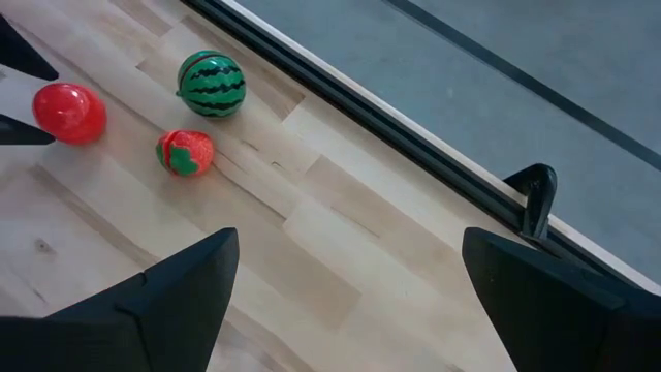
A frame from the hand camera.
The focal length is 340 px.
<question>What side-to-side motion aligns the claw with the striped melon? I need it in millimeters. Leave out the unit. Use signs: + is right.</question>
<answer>-119</answer>
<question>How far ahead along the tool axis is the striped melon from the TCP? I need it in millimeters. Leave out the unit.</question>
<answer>221</answer>
